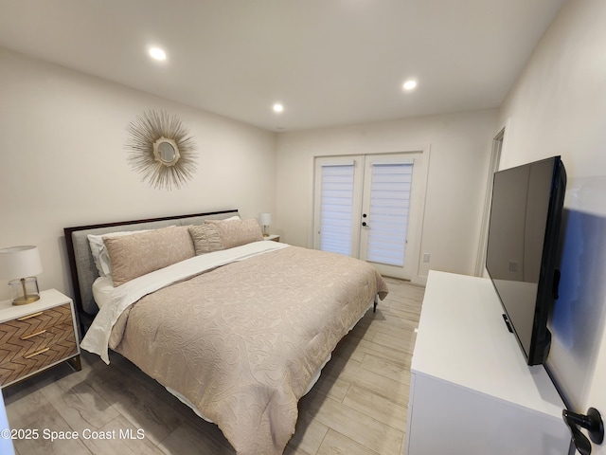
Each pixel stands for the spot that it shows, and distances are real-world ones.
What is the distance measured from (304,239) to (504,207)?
11.0 feet

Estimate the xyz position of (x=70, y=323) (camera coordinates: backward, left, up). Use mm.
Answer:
(-1847, 1717, -710)

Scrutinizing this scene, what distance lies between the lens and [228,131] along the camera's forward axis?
3.63 metres

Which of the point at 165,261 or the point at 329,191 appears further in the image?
the point at 329,191

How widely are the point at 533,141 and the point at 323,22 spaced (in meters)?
1.48

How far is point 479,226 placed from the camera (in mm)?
3225

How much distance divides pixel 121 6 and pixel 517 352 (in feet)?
8.80

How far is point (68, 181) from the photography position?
7.16 ft

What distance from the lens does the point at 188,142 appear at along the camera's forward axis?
3105 mm

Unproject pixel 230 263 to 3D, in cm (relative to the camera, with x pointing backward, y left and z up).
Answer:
(-251, 73, -36)

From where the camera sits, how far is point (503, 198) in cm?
151

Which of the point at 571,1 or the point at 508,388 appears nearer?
the point at 508,388

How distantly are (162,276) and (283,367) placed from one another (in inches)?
53.0

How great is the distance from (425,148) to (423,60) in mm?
1703

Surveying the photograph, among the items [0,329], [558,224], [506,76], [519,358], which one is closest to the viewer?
[558,224]

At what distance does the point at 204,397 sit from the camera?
126cm

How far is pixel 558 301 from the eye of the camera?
38.3 inches

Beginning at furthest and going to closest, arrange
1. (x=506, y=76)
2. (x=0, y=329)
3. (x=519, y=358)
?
(x=506, y=76)
(x=0, y=329)
(x=519, y=358)

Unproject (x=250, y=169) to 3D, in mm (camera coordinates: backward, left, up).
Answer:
(-4102, 862, 955)

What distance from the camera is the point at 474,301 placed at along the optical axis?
1623mm

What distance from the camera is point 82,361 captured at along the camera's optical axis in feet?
6.73

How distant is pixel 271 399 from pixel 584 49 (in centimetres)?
207

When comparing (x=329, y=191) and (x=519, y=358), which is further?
(x=329, y=191)
